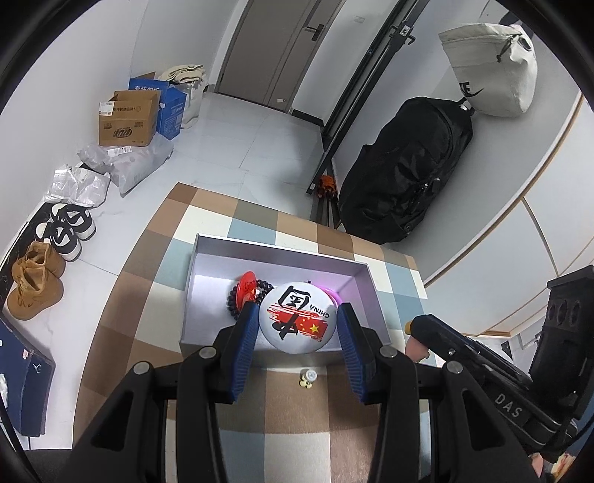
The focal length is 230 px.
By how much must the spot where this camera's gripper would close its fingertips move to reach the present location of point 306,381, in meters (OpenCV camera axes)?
(0.010, 0.086, 0.062)

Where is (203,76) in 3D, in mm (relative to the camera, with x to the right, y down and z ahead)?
(-555, -1058, 979)

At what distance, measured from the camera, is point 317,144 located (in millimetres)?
1770

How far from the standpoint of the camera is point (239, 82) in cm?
179.7

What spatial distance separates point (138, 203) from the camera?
72.5 cm

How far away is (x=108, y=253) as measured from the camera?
563 millimetres

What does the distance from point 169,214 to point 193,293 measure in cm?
11.6

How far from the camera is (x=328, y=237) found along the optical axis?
34.8 cm

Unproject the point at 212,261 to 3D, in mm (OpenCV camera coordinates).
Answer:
(-81, 8, 209)

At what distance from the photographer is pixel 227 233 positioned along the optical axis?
27.5 centimetres

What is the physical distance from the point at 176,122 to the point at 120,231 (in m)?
0.750

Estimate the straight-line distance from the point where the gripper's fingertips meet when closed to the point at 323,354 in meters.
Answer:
0.062

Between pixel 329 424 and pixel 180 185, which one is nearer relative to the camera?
pixel 329 424

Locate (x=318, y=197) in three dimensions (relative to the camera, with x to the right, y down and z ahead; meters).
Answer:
(0.115, -0.291, 1.161)

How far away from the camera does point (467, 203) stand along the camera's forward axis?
39.7 centimetres

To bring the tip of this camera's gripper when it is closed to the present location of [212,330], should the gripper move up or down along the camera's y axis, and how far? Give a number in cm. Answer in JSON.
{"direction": "down", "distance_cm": 3.6}

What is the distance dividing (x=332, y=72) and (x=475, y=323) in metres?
2.324

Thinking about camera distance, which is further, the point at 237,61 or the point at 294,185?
the point at 237,61

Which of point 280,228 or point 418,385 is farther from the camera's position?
point 280,228

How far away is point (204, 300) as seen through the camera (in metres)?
0.208

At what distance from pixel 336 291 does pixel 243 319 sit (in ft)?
0.632

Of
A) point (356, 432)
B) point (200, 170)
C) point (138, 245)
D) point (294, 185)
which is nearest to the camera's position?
point (356, 432)

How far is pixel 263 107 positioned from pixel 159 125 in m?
1.413

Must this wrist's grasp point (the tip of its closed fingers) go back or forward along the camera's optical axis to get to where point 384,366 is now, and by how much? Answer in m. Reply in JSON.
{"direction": "back", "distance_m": 0.061}

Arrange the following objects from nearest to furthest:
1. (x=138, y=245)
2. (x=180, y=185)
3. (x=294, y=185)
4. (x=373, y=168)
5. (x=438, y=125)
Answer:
(x=138, y=245), (x=180, y=185), (x=438, y=125), (x=373, y=168), (x=294, y=185)

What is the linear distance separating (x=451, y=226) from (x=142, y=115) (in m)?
1.109

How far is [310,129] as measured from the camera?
197.3cm
